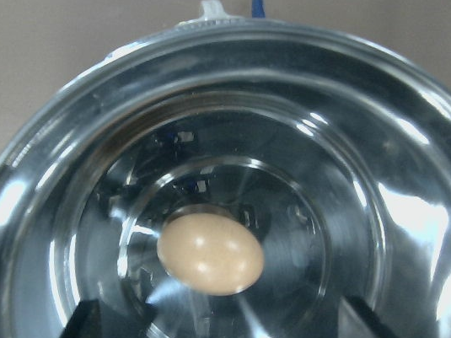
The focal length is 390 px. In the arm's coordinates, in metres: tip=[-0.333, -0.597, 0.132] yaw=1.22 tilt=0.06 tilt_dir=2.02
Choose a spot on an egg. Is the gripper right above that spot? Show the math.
Egg: at (207, 250)
Spot straight below the gripper: (206, 268)
Error right in the image ≈ 0.002 m
Error up in the image ≈ 0.009 m
Image right, in the arm's axes = (cos(yaw), sin(yaw)) = (cos(1.22), sin(1.22)) = (0.344, 0.939)
Image up, in the arm's axes = (-sin(yaw), cos(yaw)) = (-0.939, 0.344)
Move = error right × image right + error up × image up = 0.002 × (0.344, 0.939) + 0.009 × (-0.939, 0.344) = (-0.008, 0.005) m
Target = tip + move = (-0.333, -0.597) + (-0.008, 0.005) = (-0.341, -0.592) m
Length of the move = √((-0.008)² + 0.005²) = 0.009 m
Lined up (within 0.02 m)? 0.009 < 0.02, so yes
